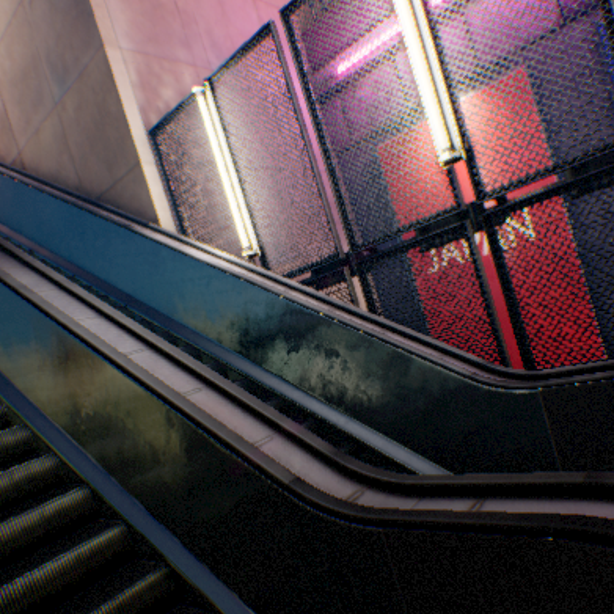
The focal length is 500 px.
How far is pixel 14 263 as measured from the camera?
4.12 metres

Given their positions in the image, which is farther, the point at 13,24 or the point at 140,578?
the point at 13,24

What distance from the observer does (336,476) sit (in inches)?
90.4

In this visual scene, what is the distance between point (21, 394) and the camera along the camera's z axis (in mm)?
3802

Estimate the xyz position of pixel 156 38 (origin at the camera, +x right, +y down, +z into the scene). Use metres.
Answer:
(-2.04, -3.59, 7.12)

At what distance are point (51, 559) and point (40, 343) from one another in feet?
4.61

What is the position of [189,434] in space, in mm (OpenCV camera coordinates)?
(-594, 649, 2491)

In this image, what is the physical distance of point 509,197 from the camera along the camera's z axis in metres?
7.64

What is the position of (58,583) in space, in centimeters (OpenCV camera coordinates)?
(-139, 155, 271)

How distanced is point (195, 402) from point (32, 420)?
174cm

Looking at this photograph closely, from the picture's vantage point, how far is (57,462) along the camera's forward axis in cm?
352

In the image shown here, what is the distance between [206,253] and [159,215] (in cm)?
117

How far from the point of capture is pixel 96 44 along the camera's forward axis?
6.58 meters

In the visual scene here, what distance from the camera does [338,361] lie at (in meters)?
4.31

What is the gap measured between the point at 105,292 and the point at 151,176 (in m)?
1.57

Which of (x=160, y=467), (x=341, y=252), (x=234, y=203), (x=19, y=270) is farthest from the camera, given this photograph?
(x=234, y=203)

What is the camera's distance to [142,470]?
286 cm

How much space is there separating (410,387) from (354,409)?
62 cm

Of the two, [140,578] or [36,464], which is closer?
[140,578]

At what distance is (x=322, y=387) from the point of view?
4475 mm

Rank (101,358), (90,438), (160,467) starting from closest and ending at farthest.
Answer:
1. (160,467)
2. (101,358)
3. (90,438)

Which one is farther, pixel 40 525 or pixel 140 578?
pixel 40 525

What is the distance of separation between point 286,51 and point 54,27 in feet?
12.5
